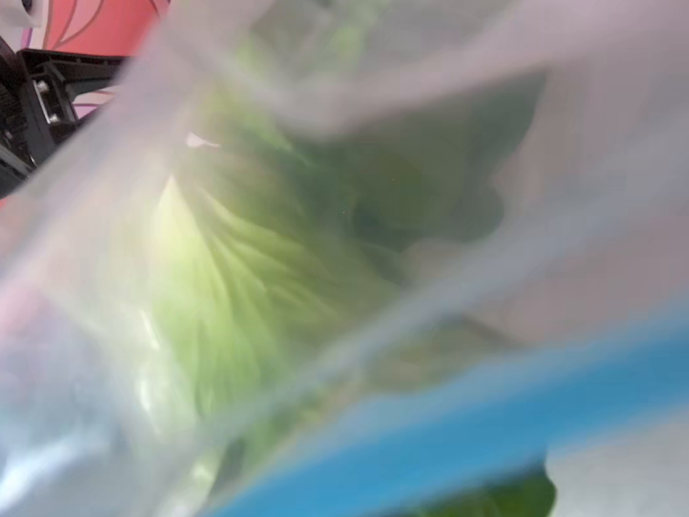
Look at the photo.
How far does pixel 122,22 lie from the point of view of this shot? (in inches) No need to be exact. Pixel 122,22 sits about 17 inches away.
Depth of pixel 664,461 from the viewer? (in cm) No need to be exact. Close to 15 centimeters.
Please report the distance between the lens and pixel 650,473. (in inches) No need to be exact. That's 6 inches.
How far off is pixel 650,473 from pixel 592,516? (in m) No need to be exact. Roughly 0.02 meters.
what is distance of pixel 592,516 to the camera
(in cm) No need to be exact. Depth: 16 centimeters.
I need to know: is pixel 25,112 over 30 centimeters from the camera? no
